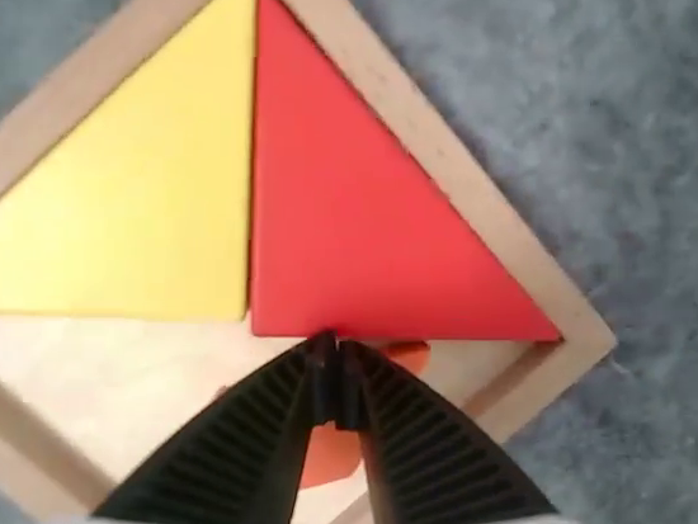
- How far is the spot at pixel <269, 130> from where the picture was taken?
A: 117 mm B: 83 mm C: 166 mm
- A: 117 mm
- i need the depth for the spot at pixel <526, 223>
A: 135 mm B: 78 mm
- A: 135 mm
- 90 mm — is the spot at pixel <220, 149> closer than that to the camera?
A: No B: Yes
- A: No
